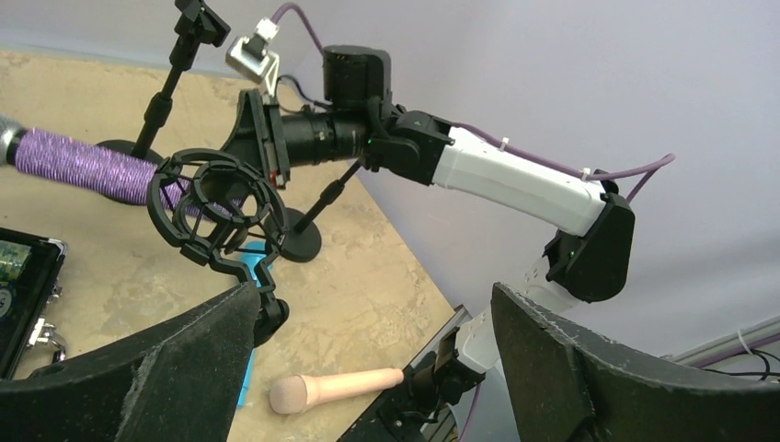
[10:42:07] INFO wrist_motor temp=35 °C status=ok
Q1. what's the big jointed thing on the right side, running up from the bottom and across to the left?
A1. a robot arm

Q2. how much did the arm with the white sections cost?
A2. i can't tell what it cost from a photo.

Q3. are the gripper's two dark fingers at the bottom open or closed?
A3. they're open, with a wide gap between them.

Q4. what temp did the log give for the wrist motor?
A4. 35 °C

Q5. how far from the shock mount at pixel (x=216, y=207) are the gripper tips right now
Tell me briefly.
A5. About 0.153 m straight-line.

